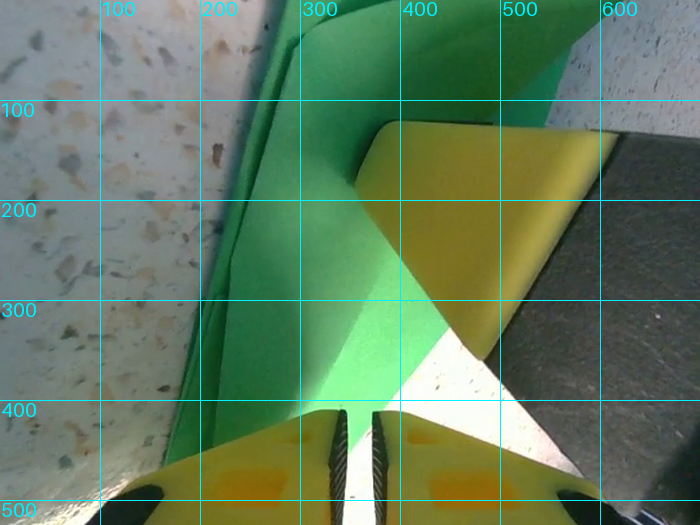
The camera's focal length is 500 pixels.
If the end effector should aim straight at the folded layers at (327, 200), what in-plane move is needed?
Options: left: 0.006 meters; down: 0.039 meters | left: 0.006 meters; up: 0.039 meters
left: 0.006 meters; up: 0.039 meters

